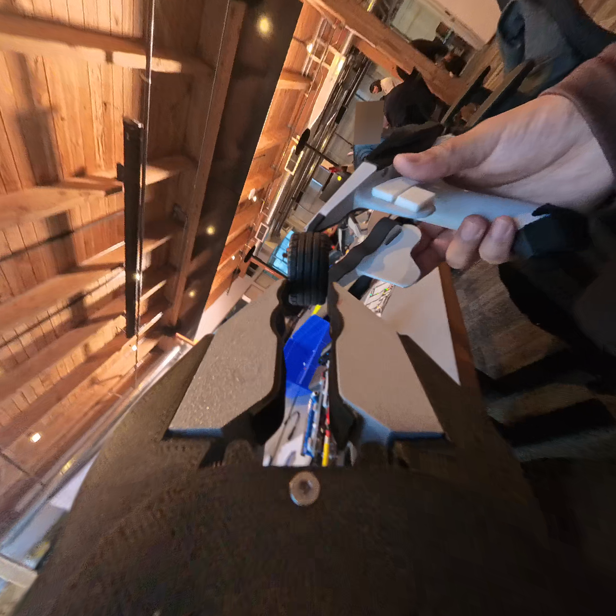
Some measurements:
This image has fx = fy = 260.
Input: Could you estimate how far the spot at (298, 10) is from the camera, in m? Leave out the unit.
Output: 2.86
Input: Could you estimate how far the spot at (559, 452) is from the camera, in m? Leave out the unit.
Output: 0.72
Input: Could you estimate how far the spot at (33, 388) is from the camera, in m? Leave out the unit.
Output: 4.14
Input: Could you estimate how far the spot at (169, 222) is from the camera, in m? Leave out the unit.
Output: 4.87
